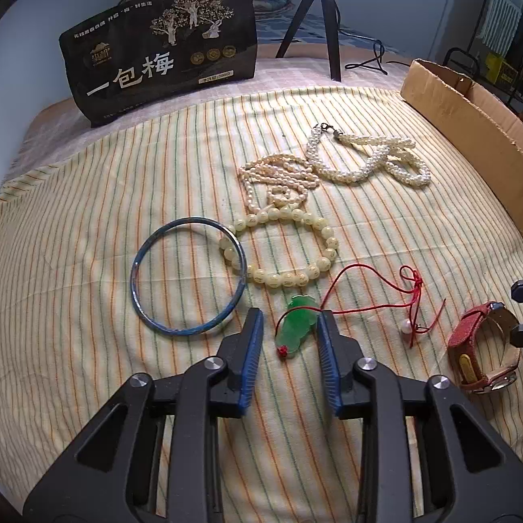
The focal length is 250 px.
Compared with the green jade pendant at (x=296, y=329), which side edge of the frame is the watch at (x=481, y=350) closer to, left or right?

right

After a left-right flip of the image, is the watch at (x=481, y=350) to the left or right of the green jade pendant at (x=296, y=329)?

left

